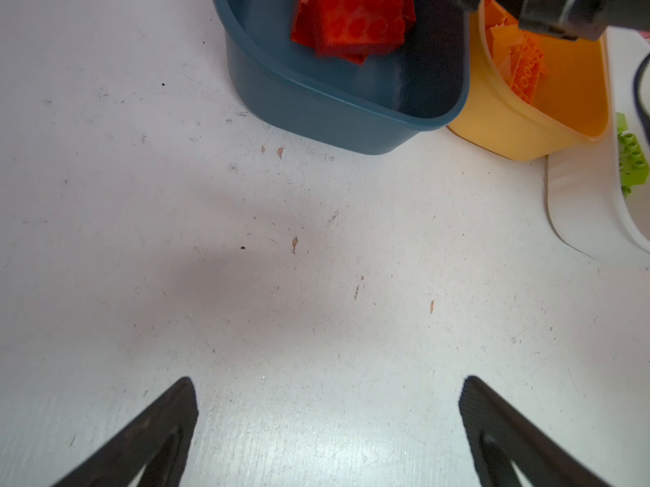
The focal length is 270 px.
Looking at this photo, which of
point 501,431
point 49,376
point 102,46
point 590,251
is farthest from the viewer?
point 590,251

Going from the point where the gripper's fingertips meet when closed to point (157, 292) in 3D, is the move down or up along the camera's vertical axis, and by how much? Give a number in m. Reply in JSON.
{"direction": "up", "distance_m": 0.023}

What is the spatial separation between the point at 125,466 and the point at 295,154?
0.177 metres

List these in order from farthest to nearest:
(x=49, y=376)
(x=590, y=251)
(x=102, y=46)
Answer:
(x=590, y=251), (x=102, y=46), (x=49, y=376)

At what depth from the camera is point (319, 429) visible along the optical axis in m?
0.178

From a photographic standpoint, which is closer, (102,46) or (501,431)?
(501,431)

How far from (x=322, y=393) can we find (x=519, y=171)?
288mm

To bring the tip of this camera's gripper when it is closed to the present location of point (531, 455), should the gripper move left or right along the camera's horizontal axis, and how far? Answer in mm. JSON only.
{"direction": "right", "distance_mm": 48}

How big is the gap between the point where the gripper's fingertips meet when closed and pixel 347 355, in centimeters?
10.1

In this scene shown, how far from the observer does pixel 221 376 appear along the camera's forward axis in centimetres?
16.4

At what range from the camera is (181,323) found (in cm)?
16.1

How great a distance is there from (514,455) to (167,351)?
0.532 ft

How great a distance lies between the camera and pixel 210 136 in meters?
0.182

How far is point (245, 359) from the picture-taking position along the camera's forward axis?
0.170 m

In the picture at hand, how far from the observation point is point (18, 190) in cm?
14.4

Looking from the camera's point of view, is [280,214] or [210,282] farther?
[280,214]

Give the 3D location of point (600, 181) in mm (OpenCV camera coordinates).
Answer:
(241, -51, 234)

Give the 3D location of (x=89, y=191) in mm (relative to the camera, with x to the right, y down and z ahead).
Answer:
(-133, -28, 155)

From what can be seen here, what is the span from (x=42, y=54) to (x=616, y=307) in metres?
0.550

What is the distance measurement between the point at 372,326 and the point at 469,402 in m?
0.113

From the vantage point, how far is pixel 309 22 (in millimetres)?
203

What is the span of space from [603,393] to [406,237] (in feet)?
0.890

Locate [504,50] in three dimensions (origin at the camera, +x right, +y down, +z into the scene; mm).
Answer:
(173, -174, 257)

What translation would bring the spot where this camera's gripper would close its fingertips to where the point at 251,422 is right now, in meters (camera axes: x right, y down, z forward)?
(-0.044, 0.051, 0.070)

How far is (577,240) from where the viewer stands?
0.275 metres

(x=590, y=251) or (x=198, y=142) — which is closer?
(x=198, y=142)

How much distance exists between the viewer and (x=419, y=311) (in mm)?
218
